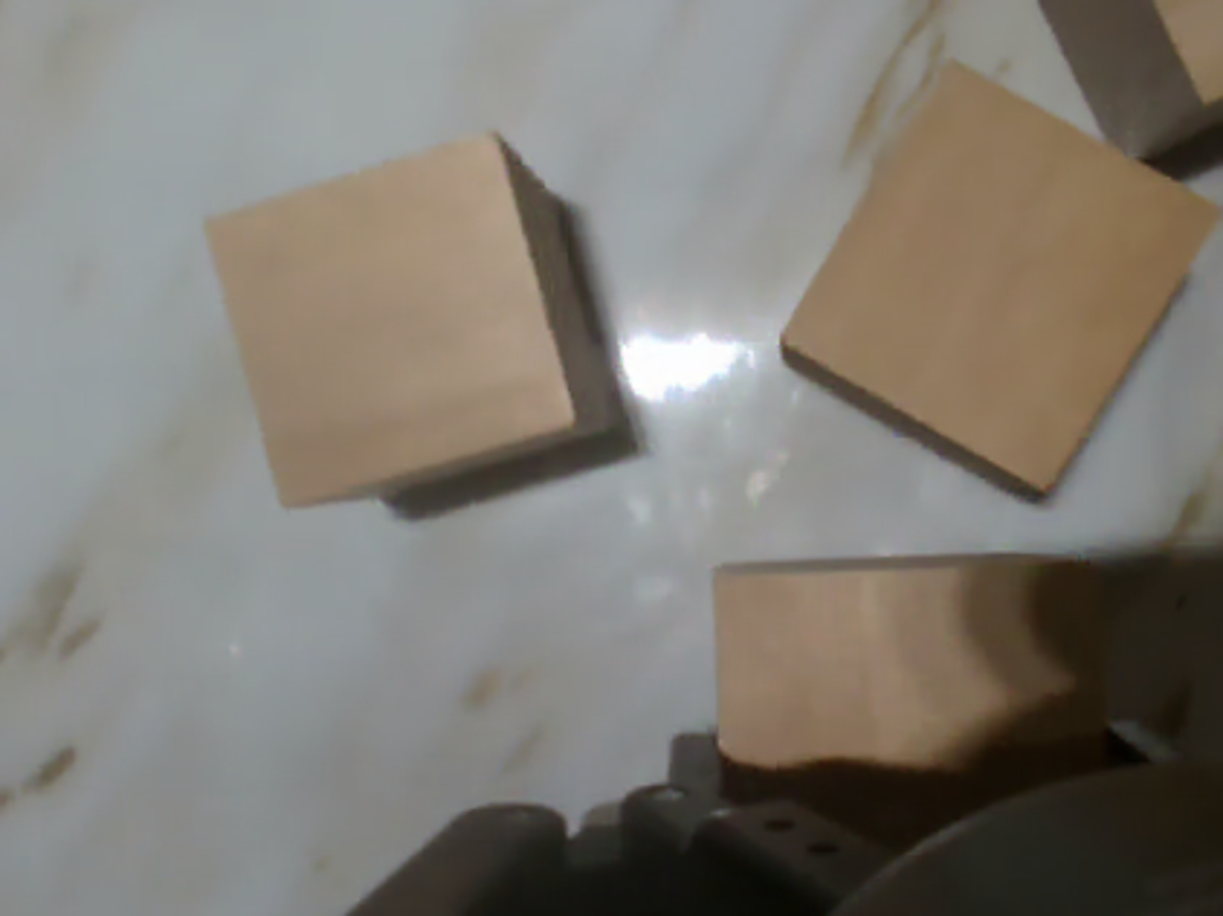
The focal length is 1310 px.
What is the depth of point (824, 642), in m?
0.202
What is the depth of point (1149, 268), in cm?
23.8
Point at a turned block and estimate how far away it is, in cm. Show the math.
Pixel: (392, 271)
Endpoints: (364, 173), (456, 472)
Span in the image = sqrt((456 - 364)^2 + (472 - 173)^2) = 313 px
Real span ≈ 6.0 cm
Depth = focal length * real span / span in the image = 1310 * 6.0 / 313 = 25.1 cm
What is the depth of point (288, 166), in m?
0.315
